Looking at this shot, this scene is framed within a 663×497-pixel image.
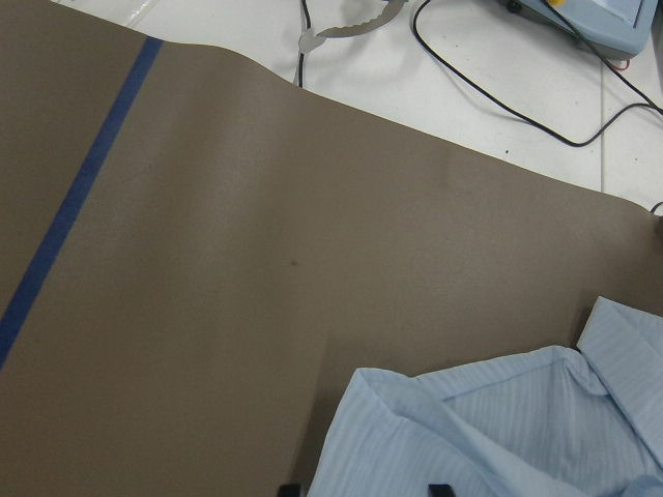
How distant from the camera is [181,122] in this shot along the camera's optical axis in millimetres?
284

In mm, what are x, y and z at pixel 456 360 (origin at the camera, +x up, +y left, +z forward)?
(-62, -70, 273)

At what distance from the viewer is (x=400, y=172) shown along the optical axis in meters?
0.309

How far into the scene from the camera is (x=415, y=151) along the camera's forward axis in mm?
317

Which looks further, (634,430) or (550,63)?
(550,63)

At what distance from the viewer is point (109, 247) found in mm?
249

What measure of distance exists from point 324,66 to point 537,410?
34.6 centimetres

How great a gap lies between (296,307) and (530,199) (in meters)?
0.178

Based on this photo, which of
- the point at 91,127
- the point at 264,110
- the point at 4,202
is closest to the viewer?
the point at 4,202

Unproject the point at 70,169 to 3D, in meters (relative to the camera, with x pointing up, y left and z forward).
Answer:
(0.044, 0.141, 0.259)

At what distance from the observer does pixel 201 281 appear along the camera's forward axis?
0.835 ft

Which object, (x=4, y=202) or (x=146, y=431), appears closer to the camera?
(x=146, y=431)

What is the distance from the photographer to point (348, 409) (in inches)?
9.34

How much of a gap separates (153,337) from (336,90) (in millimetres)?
301

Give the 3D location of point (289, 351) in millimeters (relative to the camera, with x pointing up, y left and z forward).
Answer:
(-53, 22, 253)

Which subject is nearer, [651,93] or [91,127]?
[91,127]

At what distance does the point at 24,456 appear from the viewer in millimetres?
209

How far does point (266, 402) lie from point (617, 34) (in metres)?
0.550

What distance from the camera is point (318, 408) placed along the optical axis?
0.246m

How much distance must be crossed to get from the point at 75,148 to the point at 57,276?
74 millimetres

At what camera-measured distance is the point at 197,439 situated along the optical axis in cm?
22.8

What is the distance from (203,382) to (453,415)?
123 millimetres

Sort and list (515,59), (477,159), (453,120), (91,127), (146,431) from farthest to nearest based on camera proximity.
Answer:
1. (515,59)
2. (453,120)
3. (477,159)
4. (91,127)
5. (146,431)
